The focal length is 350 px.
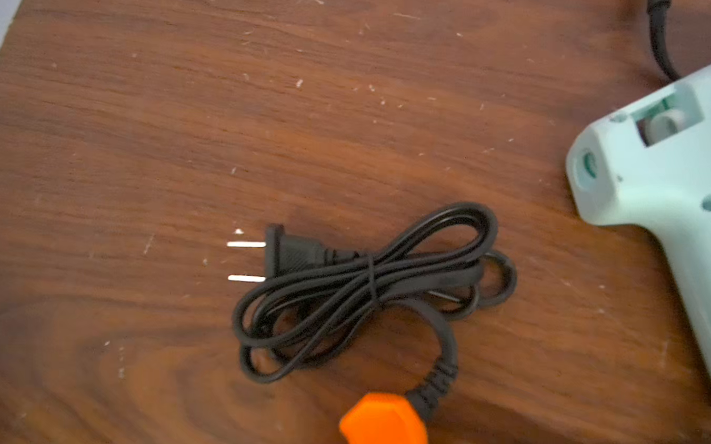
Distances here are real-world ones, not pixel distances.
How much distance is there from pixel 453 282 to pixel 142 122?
0.529 ft

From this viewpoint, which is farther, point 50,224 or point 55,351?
point 50,224

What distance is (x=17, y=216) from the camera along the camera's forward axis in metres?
0.165

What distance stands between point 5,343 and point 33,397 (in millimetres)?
28

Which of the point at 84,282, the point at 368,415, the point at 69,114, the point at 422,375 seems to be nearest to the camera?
the point at 368,415

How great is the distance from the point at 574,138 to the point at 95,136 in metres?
0.218

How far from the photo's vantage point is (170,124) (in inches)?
6.86

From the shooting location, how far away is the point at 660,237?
12.7 cm

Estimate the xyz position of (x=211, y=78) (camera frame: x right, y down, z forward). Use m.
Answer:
(-0.070, -0.064, 0.180)

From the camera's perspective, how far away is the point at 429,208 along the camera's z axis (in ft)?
0.489

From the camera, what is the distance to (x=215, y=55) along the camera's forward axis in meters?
0.185

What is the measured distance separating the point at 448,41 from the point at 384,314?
0.394 feet

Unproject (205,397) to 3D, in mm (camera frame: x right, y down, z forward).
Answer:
(-59, 65, 131)

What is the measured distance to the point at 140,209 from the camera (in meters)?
0.161

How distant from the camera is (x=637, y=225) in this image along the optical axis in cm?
14.0

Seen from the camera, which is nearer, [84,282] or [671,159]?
[671,159]

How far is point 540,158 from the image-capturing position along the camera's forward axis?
152 millimetres
